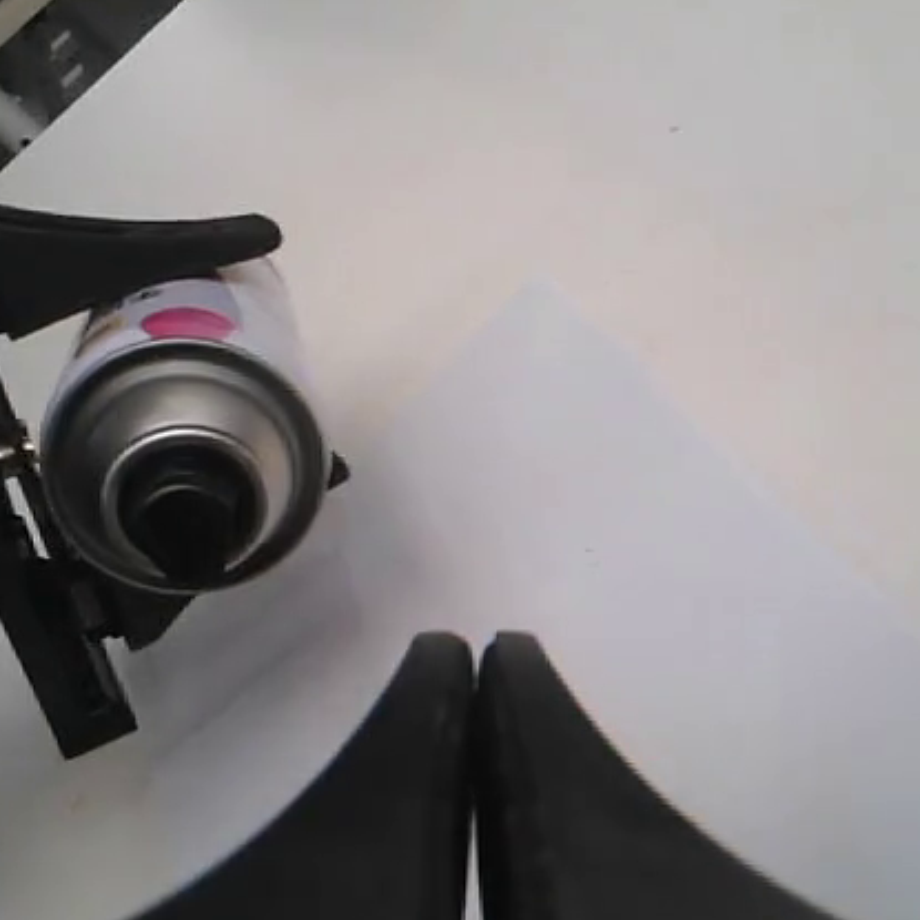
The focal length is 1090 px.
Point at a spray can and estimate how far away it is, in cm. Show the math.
Location: (187, 453)
Edge pixels: (43, 476), (308, 403)
Span in the image = √((308 - 43)² + (476 - 403)²) = 275 px
Actual span ≈ 6.2 cm
Depth = focal length · actual span / span in the image = 1090 · 6.2 / 275 = 24.6 cm
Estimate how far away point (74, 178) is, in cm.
73.9
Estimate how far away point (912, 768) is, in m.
0.247
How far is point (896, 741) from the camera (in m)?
0.252
